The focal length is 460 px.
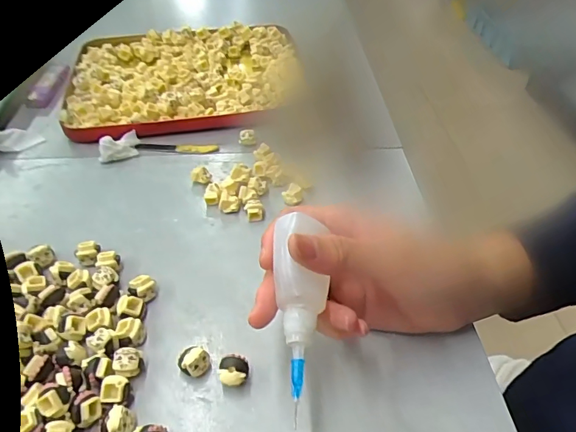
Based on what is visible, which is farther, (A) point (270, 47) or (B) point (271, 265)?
(A) point (270, 47)

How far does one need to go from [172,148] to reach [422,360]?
279mm

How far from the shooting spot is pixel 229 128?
43.9 centimetres

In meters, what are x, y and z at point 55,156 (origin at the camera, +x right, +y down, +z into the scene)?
(-0.208, -0.053, 0.408)

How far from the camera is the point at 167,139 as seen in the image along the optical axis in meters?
0.425

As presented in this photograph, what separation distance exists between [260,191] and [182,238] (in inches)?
2.83

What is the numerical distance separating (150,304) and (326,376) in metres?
0.121

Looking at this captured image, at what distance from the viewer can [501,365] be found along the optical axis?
45.6cm

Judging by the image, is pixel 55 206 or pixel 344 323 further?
pixel 55 206

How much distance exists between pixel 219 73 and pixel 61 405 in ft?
1.232

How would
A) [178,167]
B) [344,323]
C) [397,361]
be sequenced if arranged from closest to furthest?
[344,323]
[397,361]
[178,167]

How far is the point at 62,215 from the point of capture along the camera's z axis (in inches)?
14.01

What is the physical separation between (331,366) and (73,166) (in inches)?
11.26

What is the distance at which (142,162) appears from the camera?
0.405 m

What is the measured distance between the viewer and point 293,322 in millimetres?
220

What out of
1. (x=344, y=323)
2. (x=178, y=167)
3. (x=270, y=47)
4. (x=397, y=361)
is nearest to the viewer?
(x=344, y=323)

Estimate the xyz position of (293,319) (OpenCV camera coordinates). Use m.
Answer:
(0.002, 0.050, 0.221)

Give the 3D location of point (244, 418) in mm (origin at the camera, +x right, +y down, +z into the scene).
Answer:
(-23, 107, 243)

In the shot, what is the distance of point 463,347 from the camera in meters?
0.272

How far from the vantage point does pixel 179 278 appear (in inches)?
12.20

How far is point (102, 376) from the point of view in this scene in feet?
0.815

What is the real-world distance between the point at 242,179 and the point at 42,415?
0.674 ft

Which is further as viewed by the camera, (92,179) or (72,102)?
(72,102)
